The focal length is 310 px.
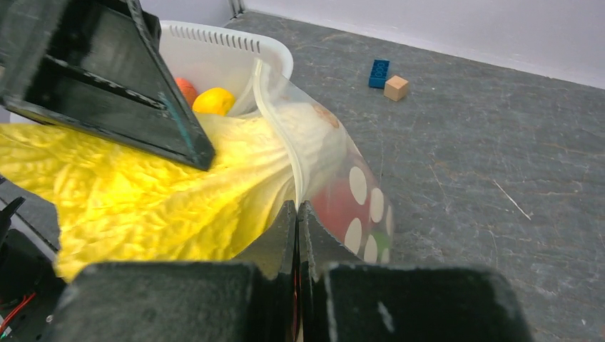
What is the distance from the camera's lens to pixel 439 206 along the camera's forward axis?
0.422 meters

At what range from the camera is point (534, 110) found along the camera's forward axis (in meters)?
0.518

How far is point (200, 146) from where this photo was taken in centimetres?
15.7

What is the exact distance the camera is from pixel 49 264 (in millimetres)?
414

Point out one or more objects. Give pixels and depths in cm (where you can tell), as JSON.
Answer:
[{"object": "zipper", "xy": [275, 120], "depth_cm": 17.9}, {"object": "dotted bag", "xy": [357, 192]}]

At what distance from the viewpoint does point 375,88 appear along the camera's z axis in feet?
1.937

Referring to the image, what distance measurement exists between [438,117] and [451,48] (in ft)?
0.722

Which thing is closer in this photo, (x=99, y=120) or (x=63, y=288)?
(x=99, y=120)

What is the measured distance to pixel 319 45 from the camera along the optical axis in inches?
27.83

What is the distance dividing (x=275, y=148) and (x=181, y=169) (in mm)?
50

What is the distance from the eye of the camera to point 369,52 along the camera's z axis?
0.671 meters

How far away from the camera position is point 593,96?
525 millimetres

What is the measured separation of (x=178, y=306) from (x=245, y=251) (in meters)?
0.057

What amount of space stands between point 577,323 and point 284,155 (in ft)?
1.234

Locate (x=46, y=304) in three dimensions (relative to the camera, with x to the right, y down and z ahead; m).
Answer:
(-0.316, 0.165, 0.380)

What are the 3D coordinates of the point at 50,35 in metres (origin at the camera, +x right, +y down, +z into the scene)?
(-0.101, -0.055, 0.123)

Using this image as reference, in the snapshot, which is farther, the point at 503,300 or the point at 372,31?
the point at 372,31

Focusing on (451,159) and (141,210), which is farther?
(451,159)
